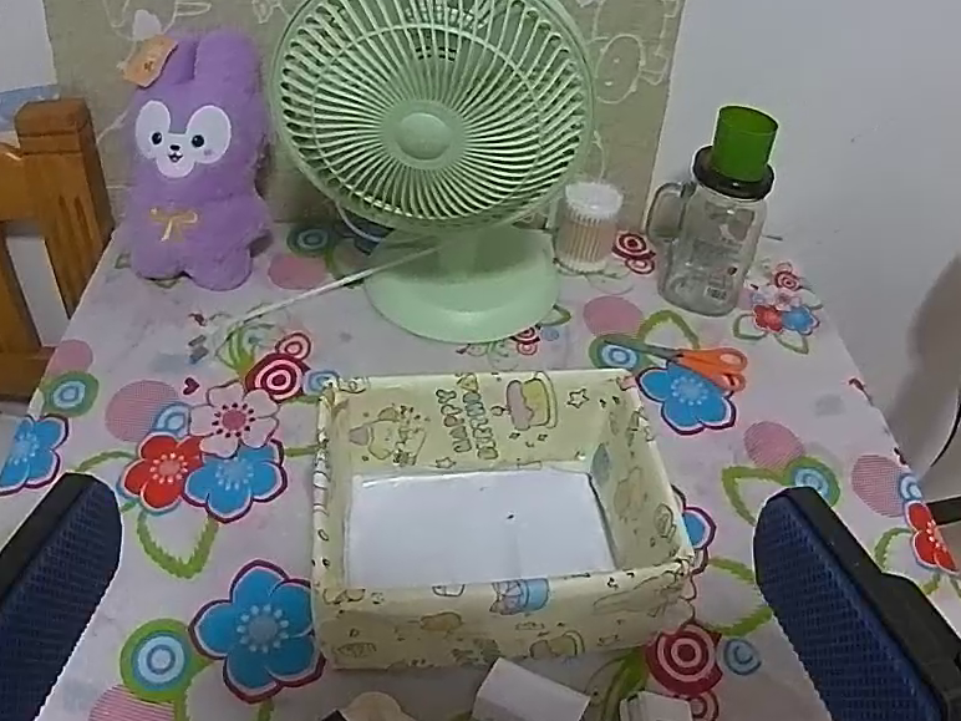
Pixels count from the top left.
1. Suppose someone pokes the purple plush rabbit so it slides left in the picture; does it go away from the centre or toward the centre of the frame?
Away from the centre
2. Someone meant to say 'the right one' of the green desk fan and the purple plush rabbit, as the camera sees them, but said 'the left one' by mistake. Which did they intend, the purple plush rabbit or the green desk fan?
The green desk fan
